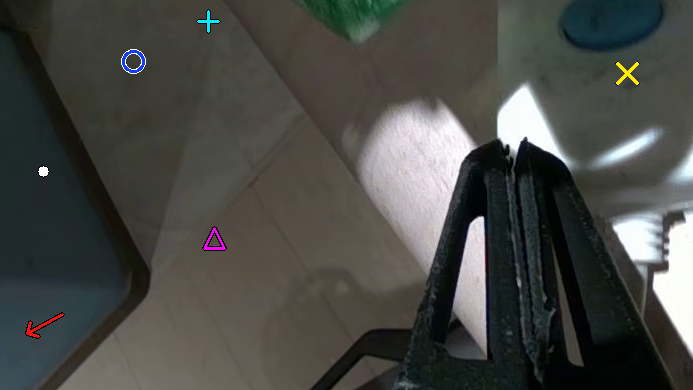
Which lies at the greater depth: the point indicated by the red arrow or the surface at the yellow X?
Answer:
point indicated by the red arrow
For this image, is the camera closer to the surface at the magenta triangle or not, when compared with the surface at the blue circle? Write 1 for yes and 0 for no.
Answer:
1
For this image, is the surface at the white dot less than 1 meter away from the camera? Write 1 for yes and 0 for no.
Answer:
0
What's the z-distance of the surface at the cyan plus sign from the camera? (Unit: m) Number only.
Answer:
1.46
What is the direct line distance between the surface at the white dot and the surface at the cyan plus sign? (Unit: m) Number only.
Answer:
0.45
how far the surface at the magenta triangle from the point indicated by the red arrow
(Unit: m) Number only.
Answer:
0.34
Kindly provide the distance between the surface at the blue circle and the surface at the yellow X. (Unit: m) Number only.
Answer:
1.58
